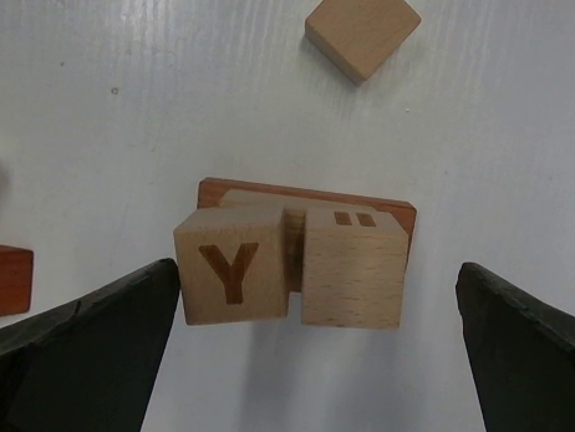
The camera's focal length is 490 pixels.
1. Distance of point column 309, row 148 from the lens? Report lengths in mm. Roughly is fine.
208 mm
2. how far point column 540, row 50 from the reddish slab at column 299, row 191
Report lengths in mm. Roughly is fine.
118 mm
3. How far does point column 564, row 345 sit from point column 327, row 334? Report lengths in mm. Roughly is fine.
152 mm
4. Measure how far point column 489, row 159 and point column 309, row 148 are from each other. Report lengths in mm. Roughly is fine.
79 mm
5. Of point column 564, row 345 and point column 299, row 112, which sits deeper in the scene?
point column 299, row 112
